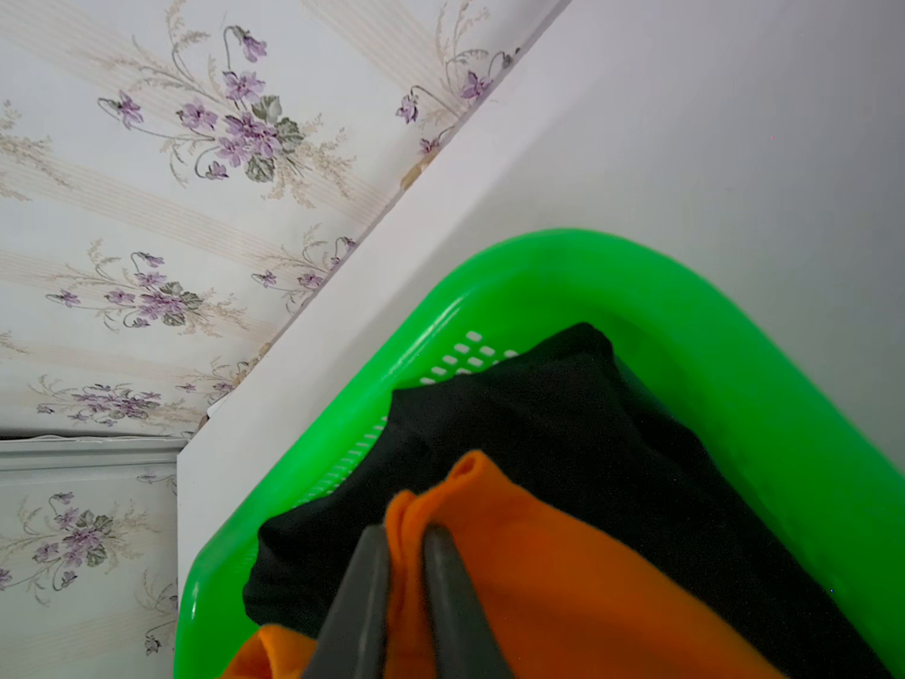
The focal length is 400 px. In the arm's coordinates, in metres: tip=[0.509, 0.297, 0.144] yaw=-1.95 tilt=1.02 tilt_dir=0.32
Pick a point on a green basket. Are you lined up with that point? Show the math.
Green basket: pixel (854, 521)
Going straight down, the gripper lands at: (612, 491)
Gap right in the image ~ 0.076 m
Gap up in the image ~ 0.010 m (as if seen from straight overhead; perspective puts the point's pixel below the landing spot)
Image right, in the arm's axes = (cos(yaw), sin(yaw)) = (cos(-1.95), sin(-1.95)) = (-0.370, -0.929)
Image up, in the arm's axes = (-sin(yaw), cos(yaw)) = (0.929, -0.370)
Move = gap right * image right + gap up * image up = 0.076 * (-0.370, -0.929) + 0.010 * (0.929, -0.370) = (-0.019, -0.074) m
New position = tip + move = (0.509, 0.297) + (-0.019, -0.074) = (0.490, 0.223) m
Distance to move = sqrt((-0.019)**2 + (-0.074)**2) = 0.076 m
Lined up (within 0.02 m)? 0.076 >= 0.02, so no
